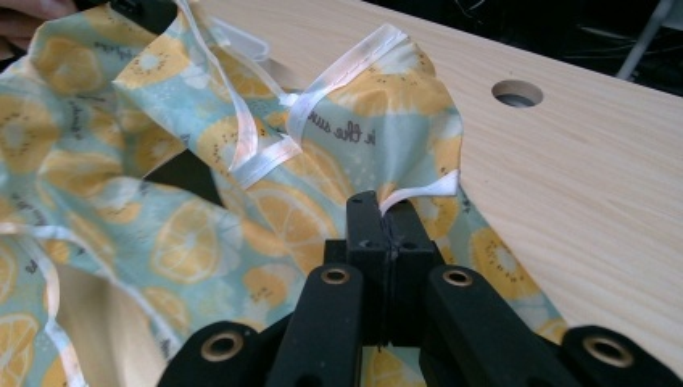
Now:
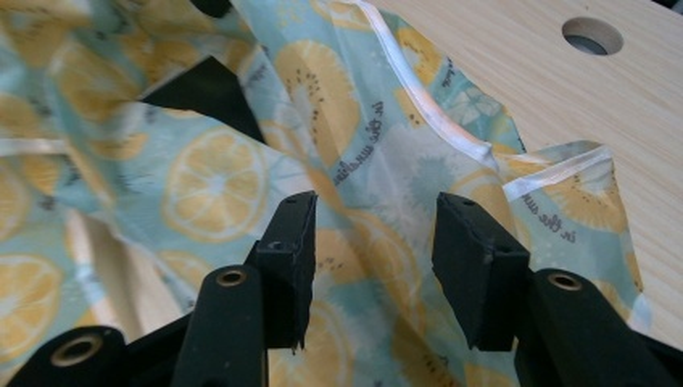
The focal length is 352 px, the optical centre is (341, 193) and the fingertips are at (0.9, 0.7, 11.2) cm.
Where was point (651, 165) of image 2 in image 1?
[577, 189]
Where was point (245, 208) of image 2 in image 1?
[209, 257]
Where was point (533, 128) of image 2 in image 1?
[474, 170]
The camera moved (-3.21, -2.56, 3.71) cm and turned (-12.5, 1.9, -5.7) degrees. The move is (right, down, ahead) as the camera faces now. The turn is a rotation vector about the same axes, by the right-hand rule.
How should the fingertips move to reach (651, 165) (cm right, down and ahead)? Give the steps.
In image 1: (577, 189)
Lens distortion: small
Corrected for the turn = (577, 189) rotated by (12.5, -1.9, 5.7) degrees = (568, 135)
Parallax in x = 568 - 651 = -83 px
Pixels from centre = 568 - 341 = 227 px
Depth = (focal length * move right - pixels from centre * move ahead) / parallax = (352 * (-3.21) - 227 * 3.71) / (-83) = (-1129.92 - 842.17) / (-83) = -1972.09 / (-83) = 23.8 cm
Right of the camera ~ 21.3 cm
Down from the camera ~ -1.9 cm
Offset = (right, down, depth) - fingertips = (21.3, -1.9, 23.8) - (0.9, 0.7, 11.2) = (20.4, -2.6, 12.6) cm
Is that point where the fingertips would close? no
